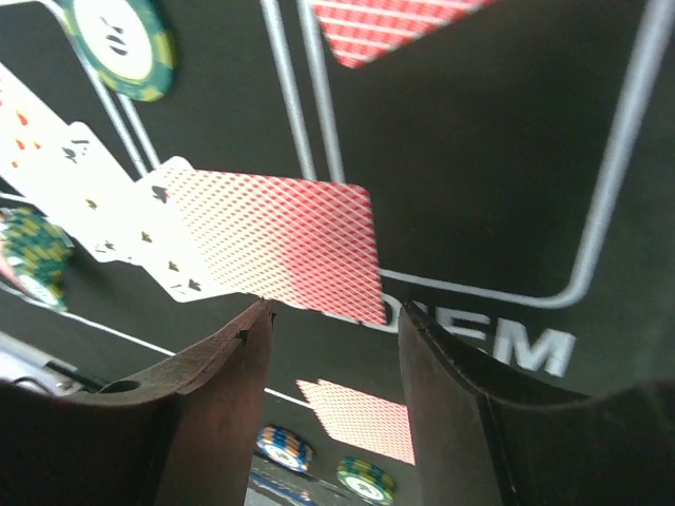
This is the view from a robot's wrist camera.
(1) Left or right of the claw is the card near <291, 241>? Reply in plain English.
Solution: In the photo, the card near <291, 241> is found to the left of the gripper.
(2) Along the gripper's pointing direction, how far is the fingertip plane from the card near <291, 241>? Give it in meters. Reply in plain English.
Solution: To be level with the card near <291, 241>, the gripper must still advance 0.02 m.
